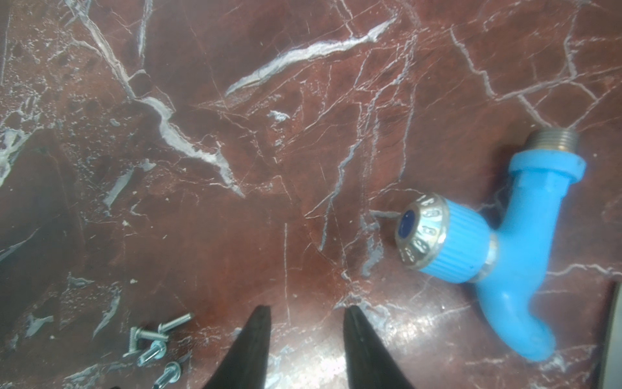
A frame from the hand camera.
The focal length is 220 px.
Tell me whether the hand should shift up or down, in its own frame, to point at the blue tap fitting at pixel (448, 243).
up

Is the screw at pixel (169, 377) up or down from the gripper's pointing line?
down

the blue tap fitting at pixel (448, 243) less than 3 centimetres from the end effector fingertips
no

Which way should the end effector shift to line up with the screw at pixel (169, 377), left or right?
left

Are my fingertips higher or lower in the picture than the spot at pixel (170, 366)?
higher

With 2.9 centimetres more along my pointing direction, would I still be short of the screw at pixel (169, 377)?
no

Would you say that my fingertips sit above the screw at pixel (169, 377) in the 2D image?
yes

